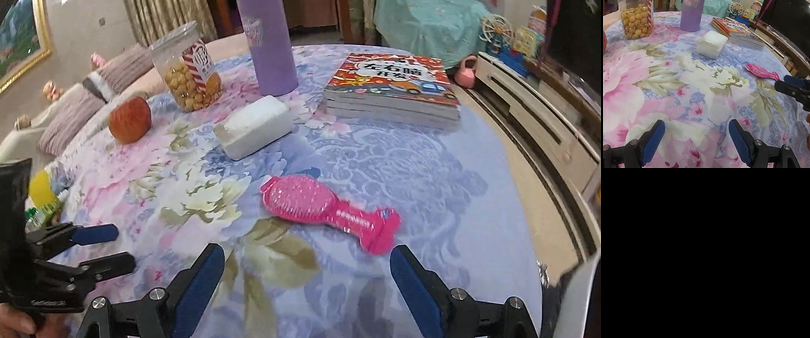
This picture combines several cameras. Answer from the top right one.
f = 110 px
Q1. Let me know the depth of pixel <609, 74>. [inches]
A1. 5.1 in

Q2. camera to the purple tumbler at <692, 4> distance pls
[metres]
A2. 0.235 m

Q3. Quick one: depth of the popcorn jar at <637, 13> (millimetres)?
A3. 180 mm

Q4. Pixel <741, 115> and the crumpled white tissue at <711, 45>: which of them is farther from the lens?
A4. the crumpled white tissue at <711, 45>

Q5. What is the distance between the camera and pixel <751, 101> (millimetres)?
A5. 158 mm

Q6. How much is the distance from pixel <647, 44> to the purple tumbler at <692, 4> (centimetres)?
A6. 16.1 cm

